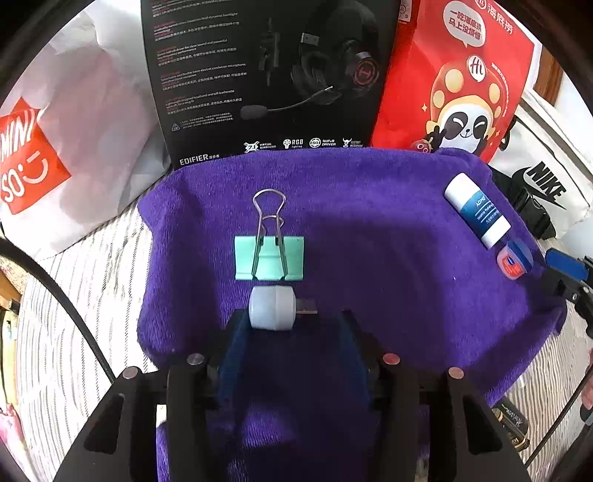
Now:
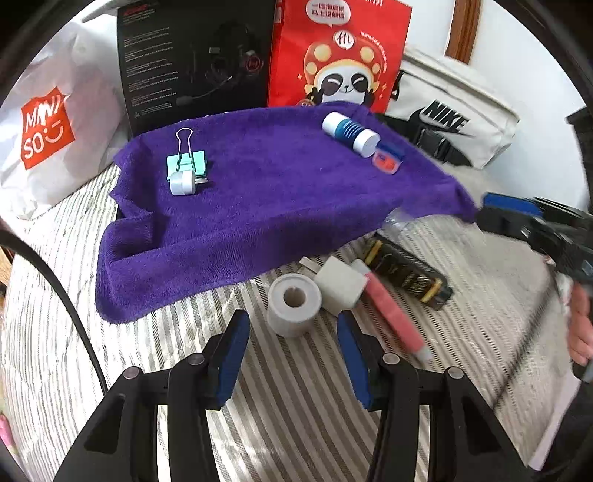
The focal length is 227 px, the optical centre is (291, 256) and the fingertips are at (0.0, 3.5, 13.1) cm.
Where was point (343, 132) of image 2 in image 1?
[475, 213]
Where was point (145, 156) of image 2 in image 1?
[191, 216]
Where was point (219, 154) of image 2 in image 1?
[317, 224]
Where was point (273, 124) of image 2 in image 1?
[389, 176]
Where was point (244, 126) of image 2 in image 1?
[352, 177]
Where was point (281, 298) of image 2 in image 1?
out of view
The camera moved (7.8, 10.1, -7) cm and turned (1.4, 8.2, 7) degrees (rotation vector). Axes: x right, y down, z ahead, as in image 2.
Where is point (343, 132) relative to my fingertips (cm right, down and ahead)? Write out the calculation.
In image 1: (475, 213)
Lens distortion: too large to triangulate
Depth by eye: about 25.3 cm
Right of the camera: about 6.6 cm
Down from the camera: about -15.8 cm
Offset = (right, down, depth) - fingertips = (6.6, -15.8, 25.3) - (0.0, 3.5, 13.1) = (6.6, -19.3, 12.2) cm
Between the fingers? no
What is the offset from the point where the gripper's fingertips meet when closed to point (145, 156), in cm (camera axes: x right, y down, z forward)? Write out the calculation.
In image 1: (191, 216)
Lens distortion: too large to triangulate
Depth by eye: about 19.9 cm
Right of the camera: about -16.5 cm
Down from the camera: about -11.3 cm
Offset = (right, down, depth) - fingertips = (-16.5, -11.3, 19.9) - (0.0, 3.5, 13.1) = (-16.5, -14.8, 6.8) cm
Between the fingers? no
